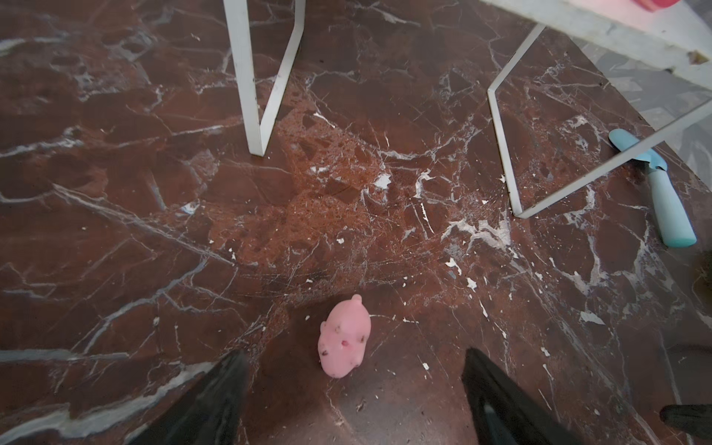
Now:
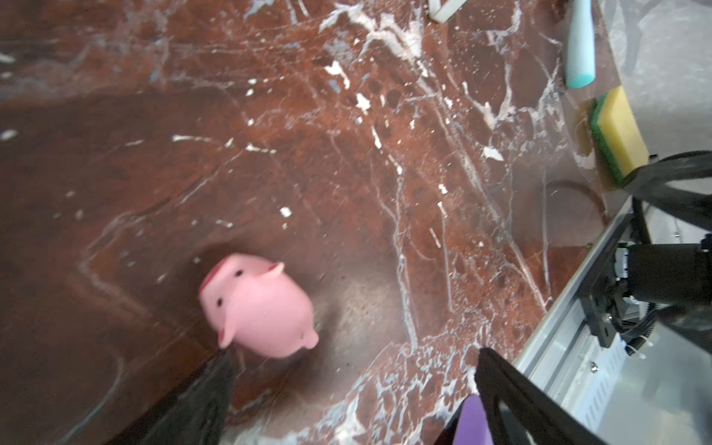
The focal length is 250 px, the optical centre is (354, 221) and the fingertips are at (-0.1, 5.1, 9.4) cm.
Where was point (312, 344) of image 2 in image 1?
out of view
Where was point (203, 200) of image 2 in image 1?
[380, 355]
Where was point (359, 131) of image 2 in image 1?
[470, 304]
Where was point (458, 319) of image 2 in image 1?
out of view
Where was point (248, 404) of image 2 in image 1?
out of view
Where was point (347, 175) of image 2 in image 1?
[464, 339]
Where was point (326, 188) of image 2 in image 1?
[451, 349]
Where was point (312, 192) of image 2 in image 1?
[442, 351]
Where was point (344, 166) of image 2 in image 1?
[462, 332]
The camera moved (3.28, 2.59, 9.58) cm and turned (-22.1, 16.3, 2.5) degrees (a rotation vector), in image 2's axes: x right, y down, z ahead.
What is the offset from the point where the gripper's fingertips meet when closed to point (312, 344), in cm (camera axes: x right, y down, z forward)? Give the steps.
Same point in image 1: out of view, so can't triangulate
Depth by eye ≈ 10.7 cm
Right of the camera ≈ -1.8 cm
Down from the camera ≈ 4.9 cm
Offset = (right, down, depth) - fingertips = (-1.8, 4.9, 10.7) - (-0.1, 5.1, 9.4) = (-1.7, -0.2, 1.3) cm
Between the fingers? maybe
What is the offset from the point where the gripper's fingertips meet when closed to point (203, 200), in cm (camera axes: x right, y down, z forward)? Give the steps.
Same point in image 1: (380, 355)
Lens distortion: small
With the camera's turn undone = (380, 355) rotated by (22.1, -16.3, -2.5) degrees = (312, 248)
Disparity in x = 312 - 203 = 109 px
Pixels from centre = 312 - 354 = -42 px
Depth = (focal length × move right - pixels from centre × move ahead) / disparity = (250 × 3.28 - (-42) × 9.58) / 109 = (820 - (-402.36)) / 109 = 1222.36 / 109 = 11.2 cm
Right of the camera = (x - centre x) × depth / focal length = (203 - 354) × 11.2 / 250 = -6.8 cm
Down from the camera = (y - centre y) × depth / focal length = (200 - 221) × 11.2 / 250 = -0.9 cm
Offset = (right, down, depth) - fingertips = (-6.8, -0.9, 11.2) - (-0.1, 5.1, 9.4) = (-6.7, -6.0, 1.8) cm
Between the fingers? no
